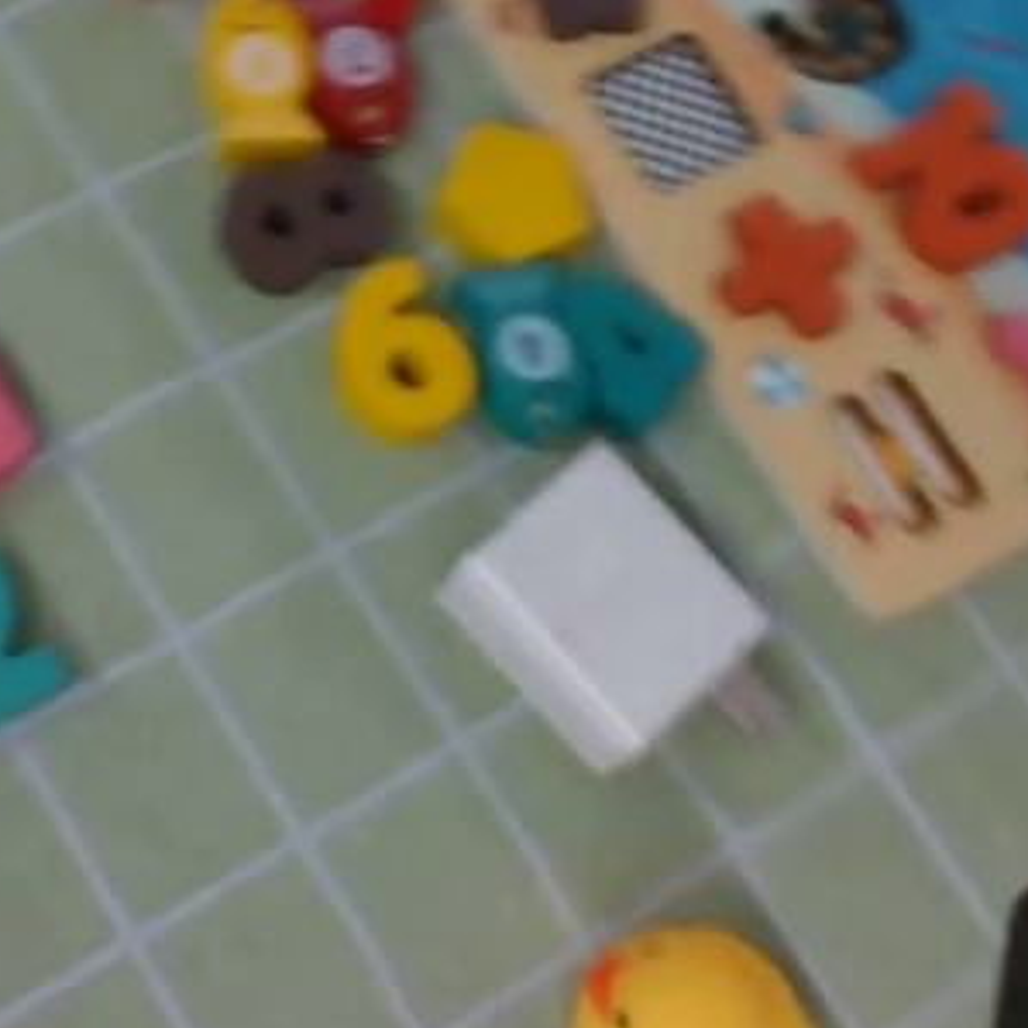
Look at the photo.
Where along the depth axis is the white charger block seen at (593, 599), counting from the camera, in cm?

41.6

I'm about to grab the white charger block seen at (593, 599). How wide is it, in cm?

5.2

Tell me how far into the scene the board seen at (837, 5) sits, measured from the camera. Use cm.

50.8

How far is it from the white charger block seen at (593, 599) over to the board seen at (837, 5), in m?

0.182

